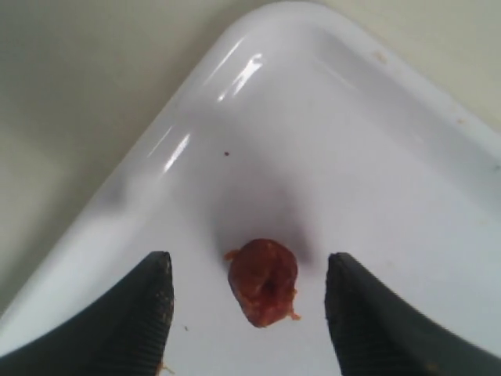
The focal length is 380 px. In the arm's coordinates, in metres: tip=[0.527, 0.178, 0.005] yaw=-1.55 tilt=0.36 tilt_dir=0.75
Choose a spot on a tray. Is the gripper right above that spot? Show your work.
Tray: at (301, 137)
Spot straight below the gripper: (251, 269)
Offset right in the image ≈ 0.012 m
Offset up in the image ≈ 0.043 m
Image right, in the arm's axes = (cos(yaw), sin(yaw)) = (cos(-1.55), sin(-1.55)) = (0.021, -1.000)
Image up, in the arm's axes = (-sin(yaw), cos(yaw)) = (1.000, 0.021)
Move = offset right × image right + offset up × image up = 0.012 × (0.021, -1.000) + 0.043 × (1.000, 0.021) = (0.043, -0.011) m
New position = tip + move = (0.527, 0.178) + (0.043, -0.011) = (0.570, 0.167) m
Length of the move = √(0.043² + (-0.011)²) = 0.044 m
Lined up (within 0.02 m)? 0.044 ≥ 0.02, so no
